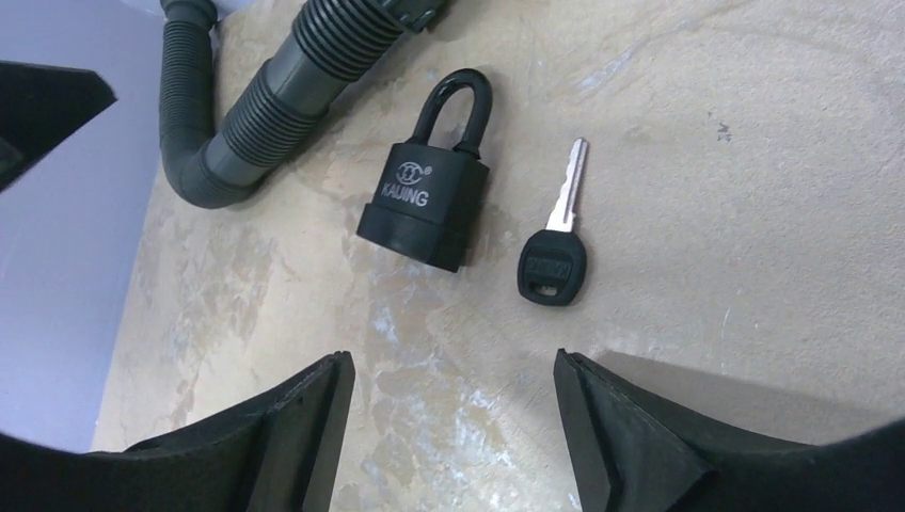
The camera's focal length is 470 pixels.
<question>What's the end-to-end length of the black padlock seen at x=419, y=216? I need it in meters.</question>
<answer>0.088 meters.</answer>
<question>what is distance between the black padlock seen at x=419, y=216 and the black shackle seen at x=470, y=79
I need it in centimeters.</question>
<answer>6.6 centimeters.</answer>
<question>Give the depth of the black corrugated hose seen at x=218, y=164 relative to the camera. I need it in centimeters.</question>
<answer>32.8 centimeters.</answer>
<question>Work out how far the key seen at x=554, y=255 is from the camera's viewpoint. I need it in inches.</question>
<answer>6.7 inches.</answer>
